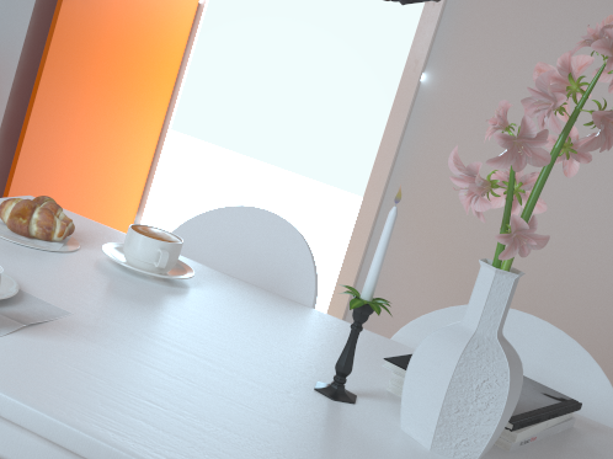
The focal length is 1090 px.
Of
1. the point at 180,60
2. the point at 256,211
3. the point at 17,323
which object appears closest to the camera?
the point at 17,323

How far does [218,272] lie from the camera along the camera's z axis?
1.94 m

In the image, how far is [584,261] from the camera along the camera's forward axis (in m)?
3.96

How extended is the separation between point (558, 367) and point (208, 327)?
0.64m

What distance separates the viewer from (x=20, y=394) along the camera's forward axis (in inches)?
45.4

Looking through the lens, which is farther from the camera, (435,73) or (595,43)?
(435,73)

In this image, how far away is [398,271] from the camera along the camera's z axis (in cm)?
416

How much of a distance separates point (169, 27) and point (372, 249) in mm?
1147

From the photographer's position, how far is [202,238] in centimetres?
219

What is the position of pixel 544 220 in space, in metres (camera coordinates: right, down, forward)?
(0.85, -0.04, 3.99)

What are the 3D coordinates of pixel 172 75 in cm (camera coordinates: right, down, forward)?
(-53, -61, 428)

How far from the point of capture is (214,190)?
14.1 meters

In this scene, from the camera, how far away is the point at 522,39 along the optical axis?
3949 millimetres

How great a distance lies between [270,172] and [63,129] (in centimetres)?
1353

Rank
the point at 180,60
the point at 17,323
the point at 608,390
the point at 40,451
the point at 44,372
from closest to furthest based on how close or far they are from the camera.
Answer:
the point at 40,451 < the point at 44,372 < the point at 17,323 < the point at 608,390 < the point at 180,60

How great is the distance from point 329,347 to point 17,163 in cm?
214

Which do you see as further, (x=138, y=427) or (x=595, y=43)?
(x=595, y=43)

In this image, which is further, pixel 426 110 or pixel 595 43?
pixel 426 110

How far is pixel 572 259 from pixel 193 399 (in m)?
2.87

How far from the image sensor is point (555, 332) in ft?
6.26

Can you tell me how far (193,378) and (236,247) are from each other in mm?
777

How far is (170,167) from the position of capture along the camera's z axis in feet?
48.3

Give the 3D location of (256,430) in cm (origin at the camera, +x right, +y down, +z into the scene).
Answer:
(-6, 23, 128)
